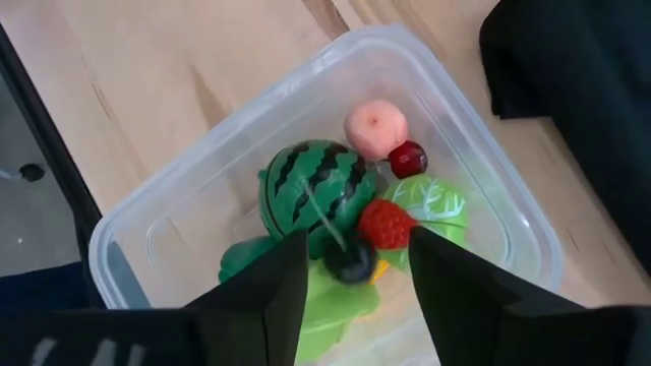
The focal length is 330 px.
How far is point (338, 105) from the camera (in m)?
0.20
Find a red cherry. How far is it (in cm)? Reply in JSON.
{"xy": [408, 158], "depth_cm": 18.0}
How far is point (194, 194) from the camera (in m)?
0.22
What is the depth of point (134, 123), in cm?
24.0
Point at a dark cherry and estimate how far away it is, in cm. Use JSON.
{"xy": [351, 260], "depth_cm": 14.3}
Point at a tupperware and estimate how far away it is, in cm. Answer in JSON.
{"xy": [164, 238], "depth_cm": 22.7}
